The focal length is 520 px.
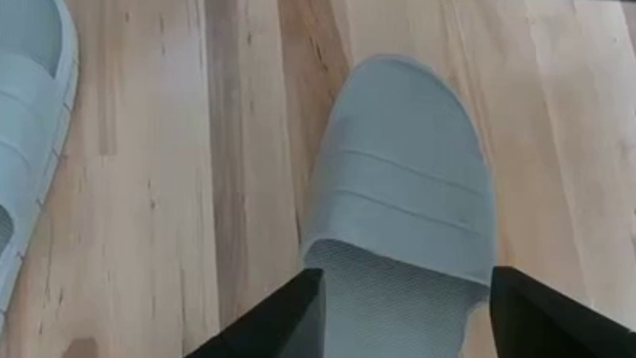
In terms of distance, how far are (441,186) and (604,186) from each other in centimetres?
15.6

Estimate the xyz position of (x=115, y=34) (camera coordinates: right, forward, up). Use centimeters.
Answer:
(-11.3, 30.7, 8.1)

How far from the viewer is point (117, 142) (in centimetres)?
28.9

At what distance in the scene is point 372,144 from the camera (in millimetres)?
260

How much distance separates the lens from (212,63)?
0.313 m

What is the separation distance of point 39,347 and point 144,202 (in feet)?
0.273

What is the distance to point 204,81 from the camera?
30.9 centimetres

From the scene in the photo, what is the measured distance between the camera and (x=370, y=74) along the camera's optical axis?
0.972ft

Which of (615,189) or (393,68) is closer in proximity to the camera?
(393,68)

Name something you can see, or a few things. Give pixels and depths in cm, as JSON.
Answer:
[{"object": "grey slide", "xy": [394, 184], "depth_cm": 24.9}]

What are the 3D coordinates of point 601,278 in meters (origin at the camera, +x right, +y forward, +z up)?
(0.182, 0.317, -0.064)

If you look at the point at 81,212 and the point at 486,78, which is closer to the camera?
the point at 81,212

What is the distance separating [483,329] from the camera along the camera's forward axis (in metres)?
0.293

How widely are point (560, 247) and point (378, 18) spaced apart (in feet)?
0.622

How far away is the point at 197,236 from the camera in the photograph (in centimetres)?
28.1

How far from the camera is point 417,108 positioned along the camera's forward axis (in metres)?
0.290

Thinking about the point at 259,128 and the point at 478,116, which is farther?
the point at 478,116

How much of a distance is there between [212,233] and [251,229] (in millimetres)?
20
